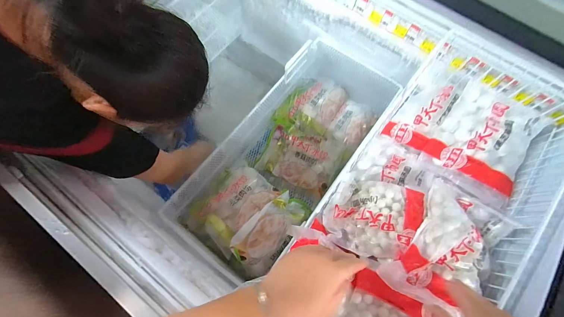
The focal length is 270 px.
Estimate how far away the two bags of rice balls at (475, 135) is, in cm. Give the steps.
Edge pixels: (392, 117), (512, 193)
True size ≈ 29.1 cm
Apparent size = √((512 - 392)² + (193 - 117)²) = 142 px
Distance = focal length × true size / apparent size = 270 × 29.1 / 142 = 55.3 cm
